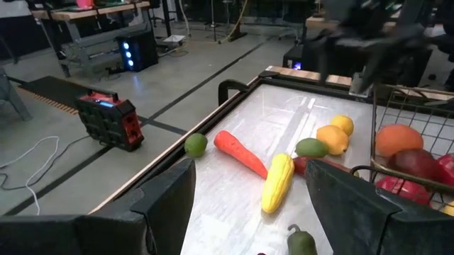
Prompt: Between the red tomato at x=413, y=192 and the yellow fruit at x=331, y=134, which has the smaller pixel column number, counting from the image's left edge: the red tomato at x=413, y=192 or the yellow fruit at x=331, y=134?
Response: the yellow fruit

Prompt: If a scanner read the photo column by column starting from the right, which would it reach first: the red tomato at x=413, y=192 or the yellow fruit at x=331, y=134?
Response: the red tomato

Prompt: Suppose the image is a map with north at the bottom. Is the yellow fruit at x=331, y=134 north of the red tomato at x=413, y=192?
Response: no

